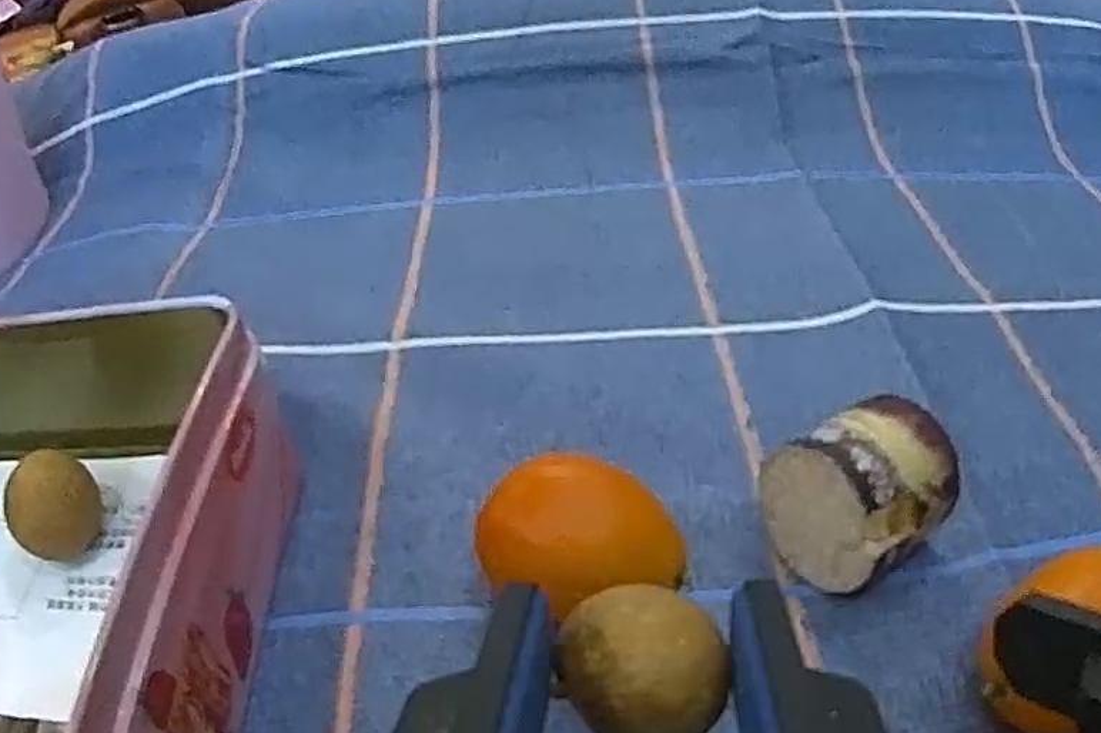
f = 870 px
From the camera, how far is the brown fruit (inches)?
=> 4.4
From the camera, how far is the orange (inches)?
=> 6.2
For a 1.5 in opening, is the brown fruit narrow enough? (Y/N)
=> Y.
